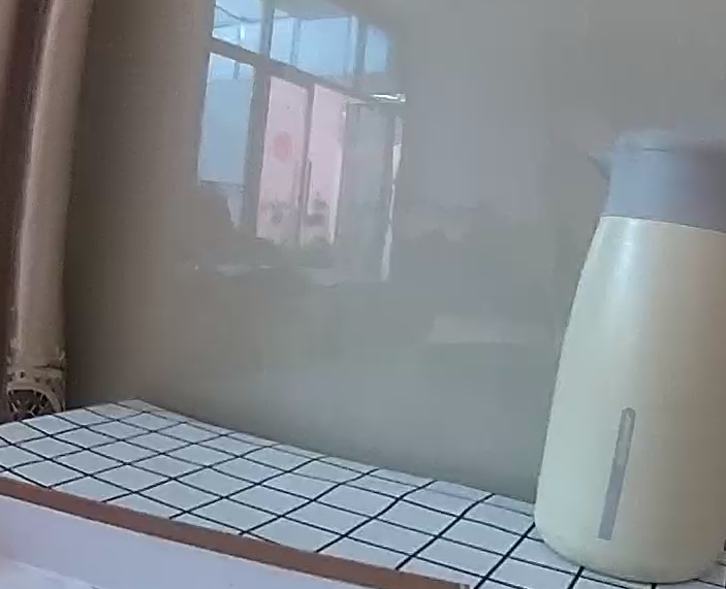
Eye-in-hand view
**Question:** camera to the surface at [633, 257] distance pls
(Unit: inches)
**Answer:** Estimated at 17.1 in.

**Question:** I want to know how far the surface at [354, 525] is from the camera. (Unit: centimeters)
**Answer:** The camera is 47.5 cm from the surface at [354, 525].

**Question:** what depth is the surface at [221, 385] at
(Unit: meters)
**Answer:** Roughly 0.714 m.

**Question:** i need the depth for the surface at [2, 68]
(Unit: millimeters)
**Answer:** I'd estimate 704 mm.

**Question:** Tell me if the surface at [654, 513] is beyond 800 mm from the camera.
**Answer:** No

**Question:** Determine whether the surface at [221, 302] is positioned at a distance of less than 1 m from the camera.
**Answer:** Yes

